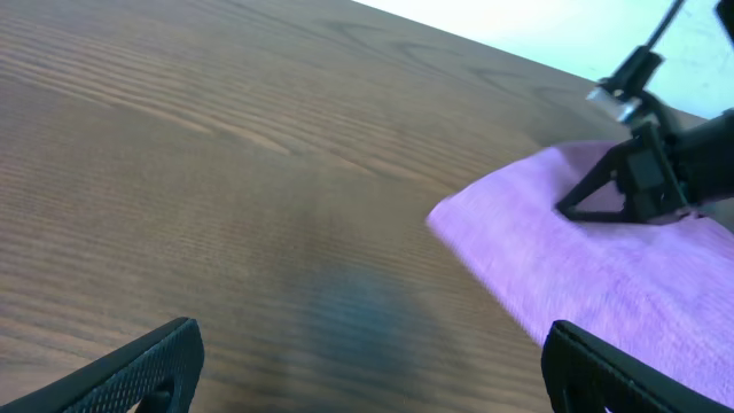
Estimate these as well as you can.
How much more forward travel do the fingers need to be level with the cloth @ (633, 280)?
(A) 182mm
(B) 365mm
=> A
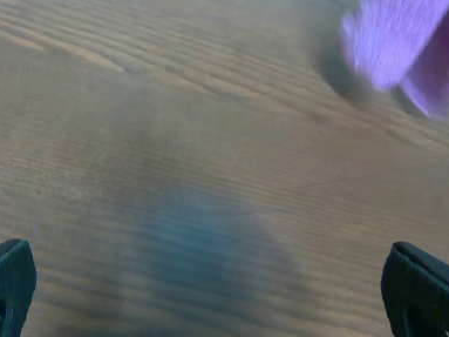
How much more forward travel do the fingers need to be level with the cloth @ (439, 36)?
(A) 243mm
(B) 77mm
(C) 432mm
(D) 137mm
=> A
